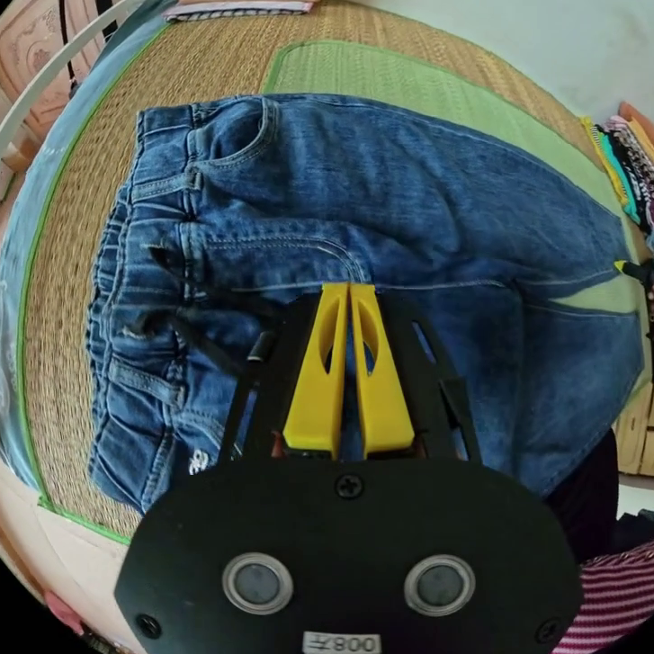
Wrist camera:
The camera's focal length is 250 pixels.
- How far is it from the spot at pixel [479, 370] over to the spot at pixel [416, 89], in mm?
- Close to 401 mm.
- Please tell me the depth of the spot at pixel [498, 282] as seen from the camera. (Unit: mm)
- That's 213 mm.
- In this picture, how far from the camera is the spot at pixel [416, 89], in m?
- 0.256 m, roughly.
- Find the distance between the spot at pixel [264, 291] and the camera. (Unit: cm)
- About 19.0 cm from the camera.
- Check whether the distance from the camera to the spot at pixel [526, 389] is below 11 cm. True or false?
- False.
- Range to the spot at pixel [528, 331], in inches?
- The spot at pixel [528, 331] sits about 9.6 in away.
